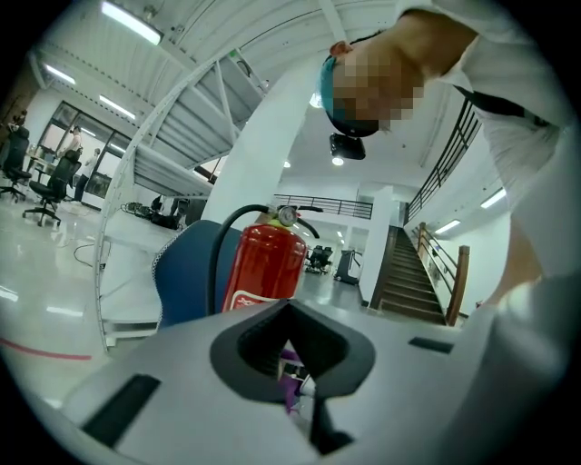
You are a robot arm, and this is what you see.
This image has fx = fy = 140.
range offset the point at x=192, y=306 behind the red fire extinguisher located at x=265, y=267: 14 cm.
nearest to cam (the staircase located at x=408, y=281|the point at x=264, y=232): The point at x=264, y=232.
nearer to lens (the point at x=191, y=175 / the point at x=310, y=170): The point at x=191, y=175.
